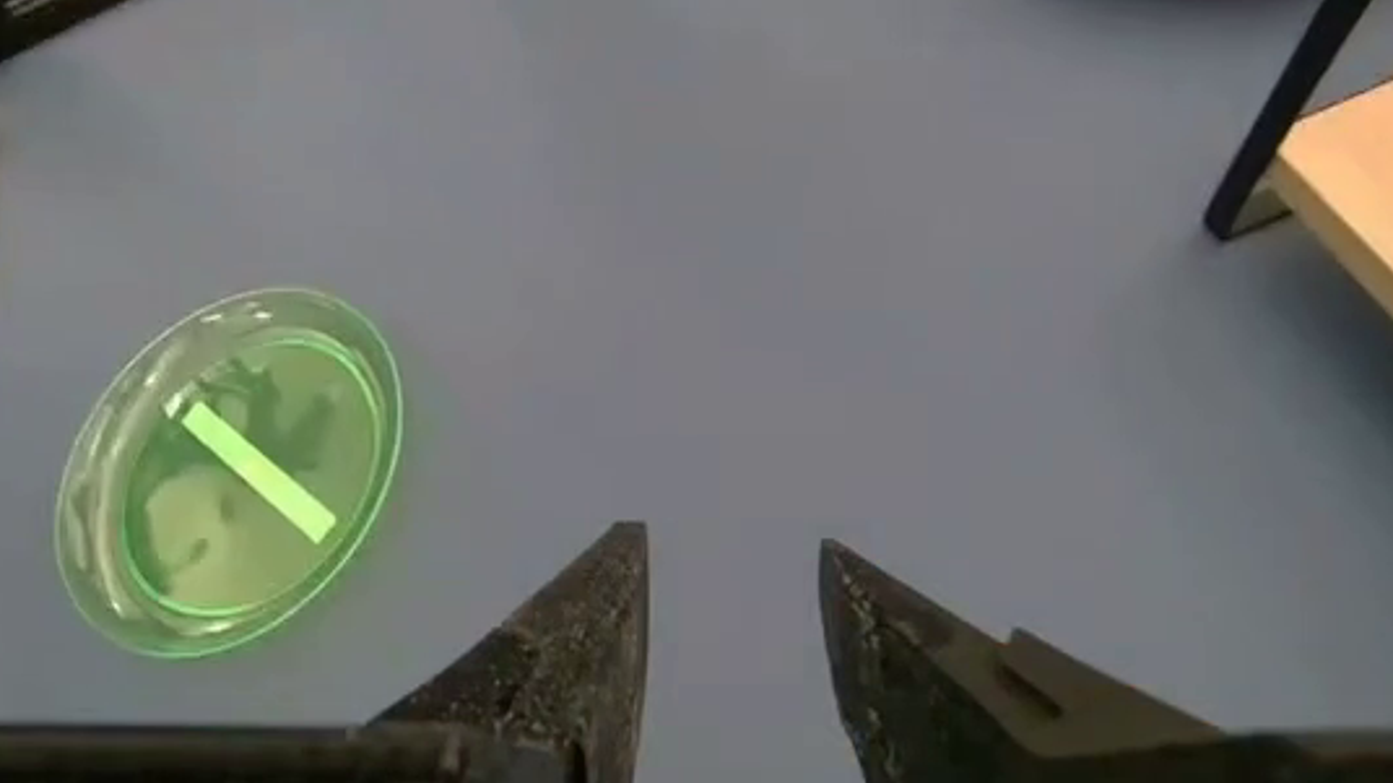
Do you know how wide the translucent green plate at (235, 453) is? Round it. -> 16 cm, roughly.
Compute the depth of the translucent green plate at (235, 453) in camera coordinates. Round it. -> Approximately 35 cm.
